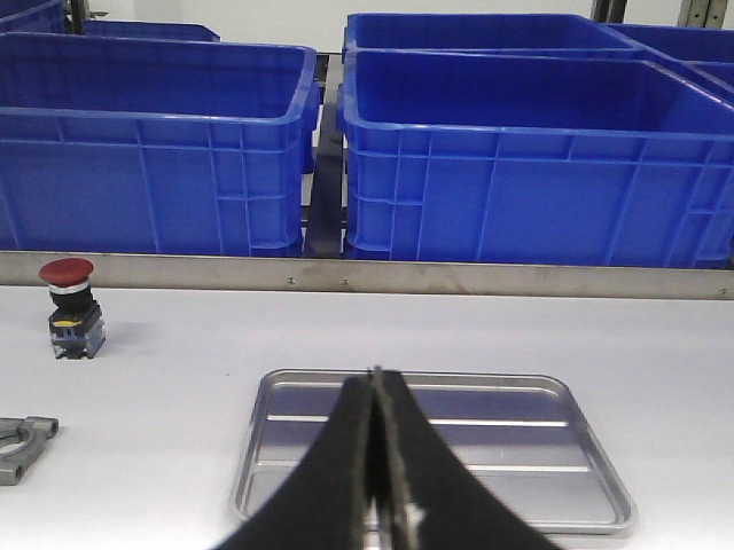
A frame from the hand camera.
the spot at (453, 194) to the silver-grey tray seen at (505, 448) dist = 10.2 inches
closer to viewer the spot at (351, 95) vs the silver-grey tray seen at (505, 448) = the silver-grey tray seen at (505, 448)
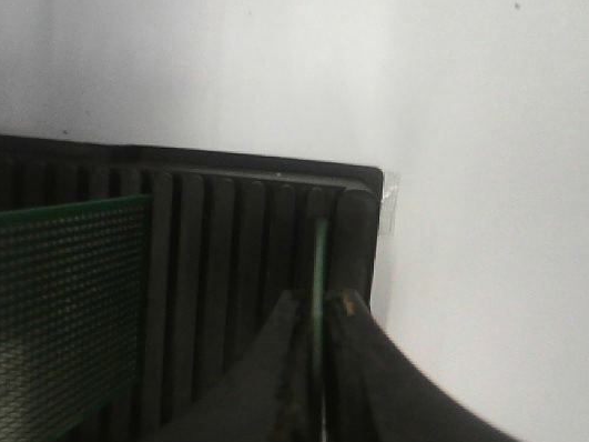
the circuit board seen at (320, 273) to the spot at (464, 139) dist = 3.2 inches
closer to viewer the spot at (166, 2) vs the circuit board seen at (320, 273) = the circuit board seen at (320, 273)
